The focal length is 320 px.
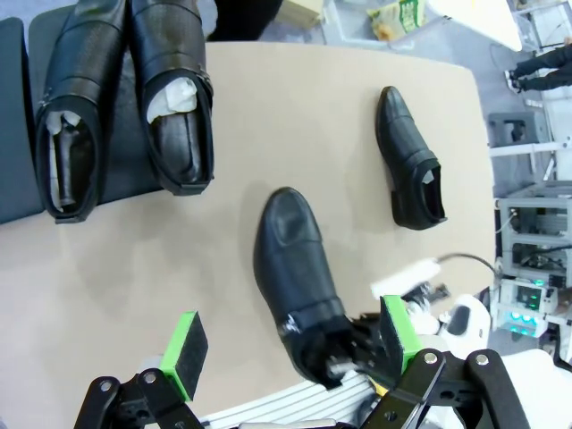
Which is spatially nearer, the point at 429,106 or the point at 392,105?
the point at 392,105

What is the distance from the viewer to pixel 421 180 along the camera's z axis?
0.54 metres

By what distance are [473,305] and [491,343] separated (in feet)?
9.12

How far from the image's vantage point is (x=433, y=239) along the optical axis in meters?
0.67

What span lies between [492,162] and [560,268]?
3.404 ft

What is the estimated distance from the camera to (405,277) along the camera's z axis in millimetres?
284

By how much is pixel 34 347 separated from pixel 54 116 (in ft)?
1.13

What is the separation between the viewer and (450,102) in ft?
2.22

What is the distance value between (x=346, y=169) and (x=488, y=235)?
0.50 metres

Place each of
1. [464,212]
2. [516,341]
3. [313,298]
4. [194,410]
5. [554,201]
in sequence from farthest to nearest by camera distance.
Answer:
1. [516,341]
2. [554,201]
3. [464,212]
4. [194,410]
5. [313,298]

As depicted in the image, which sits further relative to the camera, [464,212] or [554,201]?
[554,201]

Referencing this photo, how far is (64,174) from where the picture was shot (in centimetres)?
28.7

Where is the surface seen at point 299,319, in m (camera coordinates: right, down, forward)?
(0.012, 0.116, 0.366)

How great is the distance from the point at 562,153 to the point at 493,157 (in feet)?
5.60

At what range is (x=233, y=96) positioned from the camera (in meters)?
0.47

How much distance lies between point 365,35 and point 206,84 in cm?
176.4

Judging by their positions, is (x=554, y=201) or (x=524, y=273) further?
(x=524, y=273)

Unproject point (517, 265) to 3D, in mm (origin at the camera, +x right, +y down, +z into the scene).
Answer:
(1839, 371, 2150)

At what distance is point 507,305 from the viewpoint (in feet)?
7.43

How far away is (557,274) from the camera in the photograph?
1.76 m

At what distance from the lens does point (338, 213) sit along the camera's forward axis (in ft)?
1.83

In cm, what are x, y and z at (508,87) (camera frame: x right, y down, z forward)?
(215.0, -130.5, 249.9)

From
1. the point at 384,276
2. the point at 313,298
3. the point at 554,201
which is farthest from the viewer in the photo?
the point at 554,201
